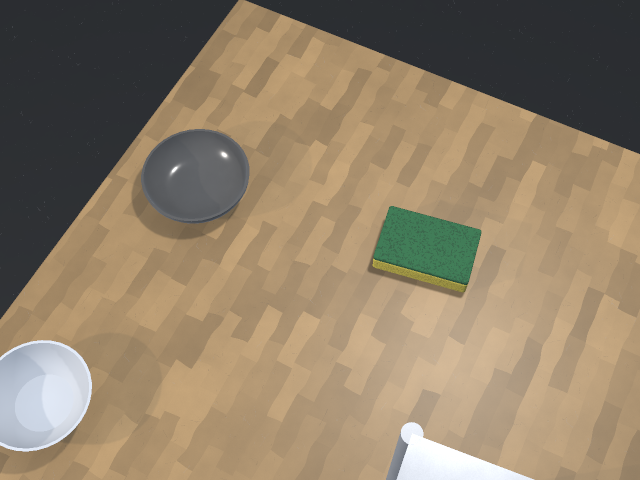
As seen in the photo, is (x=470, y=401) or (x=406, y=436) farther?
(x=470, y=401)

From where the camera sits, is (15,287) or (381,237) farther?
(15,287)

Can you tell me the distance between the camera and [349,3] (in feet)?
7.553

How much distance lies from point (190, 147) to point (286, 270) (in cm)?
20.5

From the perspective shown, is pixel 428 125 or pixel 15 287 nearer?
pixel 428 125

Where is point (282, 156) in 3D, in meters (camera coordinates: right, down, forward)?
(-0.047, -0.106, 1.020)

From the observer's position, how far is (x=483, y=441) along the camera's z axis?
33.55 inches

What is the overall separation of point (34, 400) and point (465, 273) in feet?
1.622

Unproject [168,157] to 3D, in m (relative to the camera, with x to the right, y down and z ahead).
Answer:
(-0.188, -0.102, 1.002)

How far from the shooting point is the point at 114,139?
2096 millimetres

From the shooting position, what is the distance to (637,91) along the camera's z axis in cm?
214.7

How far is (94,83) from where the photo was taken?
2.181 m

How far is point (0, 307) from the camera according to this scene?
1.882 m

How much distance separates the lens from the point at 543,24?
7.407 ft

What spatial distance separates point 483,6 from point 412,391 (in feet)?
5.504

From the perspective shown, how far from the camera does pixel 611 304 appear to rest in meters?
0.922

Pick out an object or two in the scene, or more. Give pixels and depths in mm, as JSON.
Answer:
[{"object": "sponge", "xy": [427, 248], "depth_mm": 927}]

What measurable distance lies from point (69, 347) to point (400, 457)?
1.466 ft
